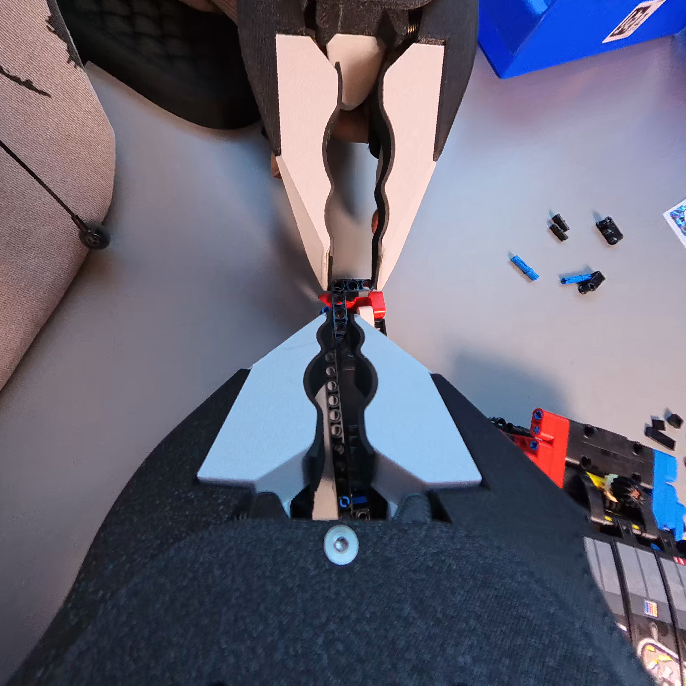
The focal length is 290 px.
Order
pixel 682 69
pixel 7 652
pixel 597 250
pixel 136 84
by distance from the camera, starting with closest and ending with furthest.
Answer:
1. pixel 7 652
2. pixel 136 84
3. pixel 597 250
4. pixel 682 69

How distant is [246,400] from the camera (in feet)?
0.275

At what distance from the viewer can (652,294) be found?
0.802ft

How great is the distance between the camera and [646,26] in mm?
277

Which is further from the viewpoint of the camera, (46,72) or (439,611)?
(46,72)

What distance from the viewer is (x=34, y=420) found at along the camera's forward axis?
0.147 m

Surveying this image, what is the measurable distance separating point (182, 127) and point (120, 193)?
6.2 centimetres

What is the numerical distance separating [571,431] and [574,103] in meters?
0.309

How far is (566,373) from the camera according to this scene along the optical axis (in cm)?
21.4

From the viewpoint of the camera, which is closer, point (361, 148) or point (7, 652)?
point (7, 652)

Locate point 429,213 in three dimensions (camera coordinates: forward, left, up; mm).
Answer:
(217, -65, 98)

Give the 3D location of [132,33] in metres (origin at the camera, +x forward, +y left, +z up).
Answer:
(0.175, 0.128, 0.189)

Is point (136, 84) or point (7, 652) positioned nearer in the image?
point (7, 652)

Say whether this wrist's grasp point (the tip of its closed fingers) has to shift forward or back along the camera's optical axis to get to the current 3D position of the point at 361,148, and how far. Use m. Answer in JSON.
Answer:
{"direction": "forward", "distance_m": 0.063}

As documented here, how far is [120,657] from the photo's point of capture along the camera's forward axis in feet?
0.126

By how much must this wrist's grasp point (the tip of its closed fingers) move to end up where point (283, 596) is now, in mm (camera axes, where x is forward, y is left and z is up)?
(-109, 9, -53)

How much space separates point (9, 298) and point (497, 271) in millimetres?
290

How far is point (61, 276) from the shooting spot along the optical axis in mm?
154

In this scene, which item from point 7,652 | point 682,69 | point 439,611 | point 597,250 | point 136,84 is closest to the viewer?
point 439,611

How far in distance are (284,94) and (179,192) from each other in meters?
0.104

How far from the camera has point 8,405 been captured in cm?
14.6

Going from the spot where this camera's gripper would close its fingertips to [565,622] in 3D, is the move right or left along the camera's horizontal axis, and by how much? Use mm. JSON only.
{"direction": "right", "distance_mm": 32}

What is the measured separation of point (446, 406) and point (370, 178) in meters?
0.191

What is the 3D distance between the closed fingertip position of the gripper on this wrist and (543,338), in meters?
0.163

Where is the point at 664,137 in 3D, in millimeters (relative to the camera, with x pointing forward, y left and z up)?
(285, -317, 203)

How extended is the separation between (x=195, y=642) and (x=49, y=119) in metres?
0.214

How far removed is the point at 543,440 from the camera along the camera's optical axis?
152 millimetres
